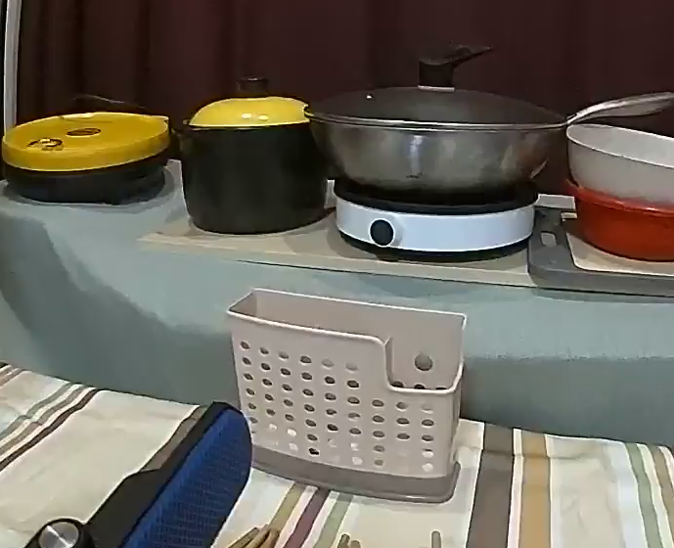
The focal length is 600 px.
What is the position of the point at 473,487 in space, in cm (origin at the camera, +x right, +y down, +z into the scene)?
(10.9, 18.4, 48.5)

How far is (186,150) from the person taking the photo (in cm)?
81.1

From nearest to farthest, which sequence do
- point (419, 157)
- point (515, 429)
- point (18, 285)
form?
point (515, 429) → point (419, 157) → point (18, 285)

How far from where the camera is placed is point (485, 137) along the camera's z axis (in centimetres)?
60.9

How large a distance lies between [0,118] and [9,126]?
0.173 feet

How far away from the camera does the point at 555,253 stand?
676 mm

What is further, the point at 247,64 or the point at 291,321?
the point at 247,64

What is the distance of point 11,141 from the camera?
2.847ft

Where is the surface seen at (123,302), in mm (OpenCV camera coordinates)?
(-273, 38, 730)

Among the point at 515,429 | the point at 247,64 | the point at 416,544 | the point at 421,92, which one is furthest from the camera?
the point at 247,64

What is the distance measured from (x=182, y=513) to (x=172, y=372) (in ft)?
2.18

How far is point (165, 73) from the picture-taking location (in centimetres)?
120.6

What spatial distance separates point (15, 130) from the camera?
3.025ft

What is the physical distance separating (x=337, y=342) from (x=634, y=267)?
0.39 m

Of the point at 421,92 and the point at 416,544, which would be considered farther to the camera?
the point at 421,92

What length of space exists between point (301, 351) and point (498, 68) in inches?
29.53

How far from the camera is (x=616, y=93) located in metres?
0.96

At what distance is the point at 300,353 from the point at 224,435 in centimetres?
36.3

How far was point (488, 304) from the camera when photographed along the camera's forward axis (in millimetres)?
633

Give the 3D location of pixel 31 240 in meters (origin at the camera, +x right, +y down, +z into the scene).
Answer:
(-0.448, -0.040, 0.793)

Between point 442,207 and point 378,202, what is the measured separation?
0.242 feet

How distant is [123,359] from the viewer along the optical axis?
753 millimetres

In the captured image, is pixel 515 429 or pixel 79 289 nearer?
pixel 515 429
